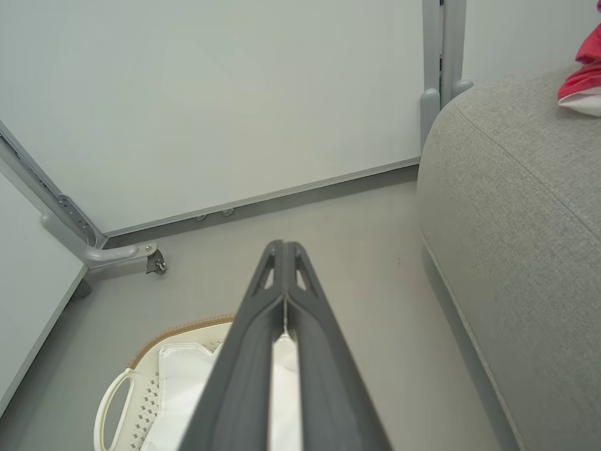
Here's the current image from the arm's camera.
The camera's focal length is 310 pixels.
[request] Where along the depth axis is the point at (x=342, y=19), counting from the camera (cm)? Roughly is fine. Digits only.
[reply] 58
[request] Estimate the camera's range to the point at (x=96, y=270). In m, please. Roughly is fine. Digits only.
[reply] 0.89
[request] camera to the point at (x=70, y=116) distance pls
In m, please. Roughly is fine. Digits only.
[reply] 0.65
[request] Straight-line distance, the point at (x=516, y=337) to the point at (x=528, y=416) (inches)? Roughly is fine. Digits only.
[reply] 3
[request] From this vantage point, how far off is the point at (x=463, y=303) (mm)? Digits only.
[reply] 402
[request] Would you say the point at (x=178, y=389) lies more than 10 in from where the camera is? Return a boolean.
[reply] true
